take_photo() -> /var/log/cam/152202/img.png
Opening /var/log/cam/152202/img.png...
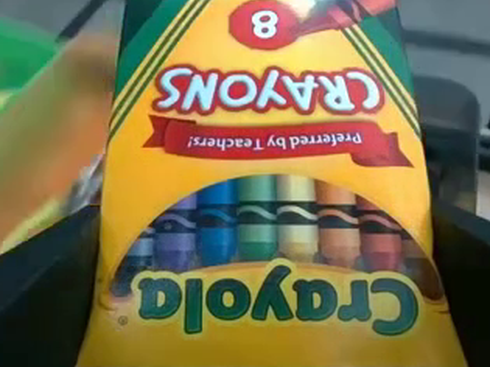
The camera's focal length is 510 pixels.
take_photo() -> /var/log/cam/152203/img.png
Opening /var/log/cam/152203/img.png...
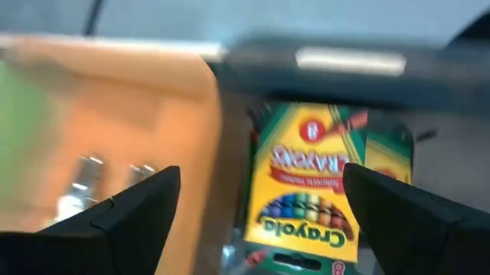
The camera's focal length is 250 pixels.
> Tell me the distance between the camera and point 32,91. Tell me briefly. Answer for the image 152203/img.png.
Around 8.8 inches.
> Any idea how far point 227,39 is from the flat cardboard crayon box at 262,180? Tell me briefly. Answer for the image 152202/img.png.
About 1.4 inches apart.
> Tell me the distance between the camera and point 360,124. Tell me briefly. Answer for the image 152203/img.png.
Depth: 6.7 inches.
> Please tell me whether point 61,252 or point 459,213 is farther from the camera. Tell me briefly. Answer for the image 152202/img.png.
Point 459,213, by depth.
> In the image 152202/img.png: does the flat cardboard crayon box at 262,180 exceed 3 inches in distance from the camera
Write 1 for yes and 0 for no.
1
